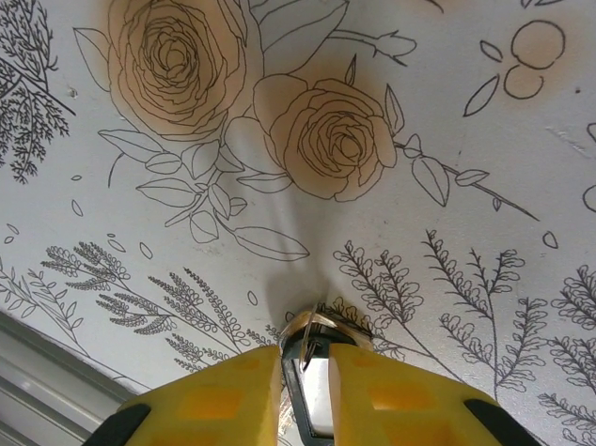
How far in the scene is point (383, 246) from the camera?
8.6 cm

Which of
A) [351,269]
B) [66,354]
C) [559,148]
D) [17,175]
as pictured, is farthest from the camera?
[66,354]

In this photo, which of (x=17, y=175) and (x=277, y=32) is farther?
(x=17, y=175)

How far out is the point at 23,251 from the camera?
12.2cm

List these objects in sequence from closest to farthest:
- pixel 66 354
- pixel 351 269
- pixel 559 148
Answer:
1. pixel 559 148
2. pixel 351 269
3. pixel 66 354

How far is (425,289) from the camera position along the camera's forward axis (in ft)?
0.286

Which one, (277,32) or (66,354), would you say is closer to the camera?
(277,32)

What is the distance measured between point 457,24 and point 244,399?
0.263ft

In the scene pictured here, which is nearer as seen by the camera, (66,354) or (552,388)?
(552,388)

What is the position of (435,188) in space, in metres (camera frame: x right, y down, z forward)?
(0.030, -0.007, 0.079)

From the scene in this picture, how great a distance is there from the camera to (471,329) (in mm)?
87

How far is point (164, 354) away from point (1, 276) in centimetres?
6.7

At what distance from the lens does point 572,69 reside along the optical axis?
0.065 m

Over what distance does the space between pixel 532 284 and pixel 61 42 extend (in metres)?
0.126

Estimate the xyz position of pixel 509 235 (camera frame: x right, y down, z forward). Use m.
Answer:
(0.045, 0.003, 0.078)

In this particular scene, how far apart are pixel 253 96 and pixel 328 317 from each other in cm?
5.8

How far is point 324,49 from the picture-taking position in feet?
0.247

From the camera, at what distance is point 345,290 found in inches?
3.67

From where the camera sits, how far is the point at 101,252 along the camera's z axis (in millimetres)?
112

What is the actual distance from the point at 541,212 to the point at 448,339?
3.7 cm

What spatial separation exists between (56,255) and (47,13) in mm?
70

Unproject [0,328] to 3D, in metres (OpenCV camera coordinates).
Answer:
(-0.125, 0.044, 0.153)

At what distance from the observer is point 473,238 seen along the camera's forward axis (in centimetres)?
8.0
